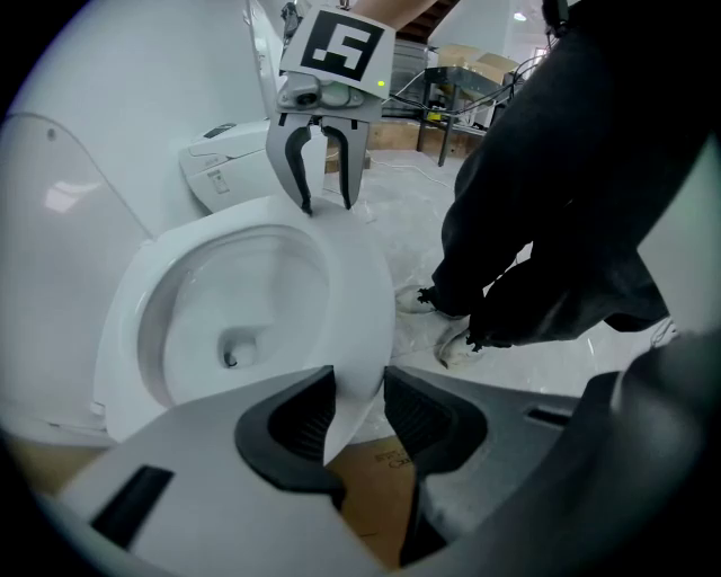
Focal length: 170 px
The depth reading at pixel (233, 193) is 20.8 in.
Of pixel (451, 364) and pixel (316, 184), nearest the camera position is pixel (451, 364).
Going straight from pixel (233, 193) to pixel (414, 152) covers 63.2 in.
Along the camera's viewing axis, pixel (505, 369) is 17.4 in out.
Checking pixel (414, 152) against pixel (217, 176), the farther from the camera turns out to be pixel (414, 152).
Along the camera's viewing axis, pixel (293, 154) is 5.5 in out.
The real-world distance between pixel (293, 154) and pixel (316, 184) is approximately 25.6 in.
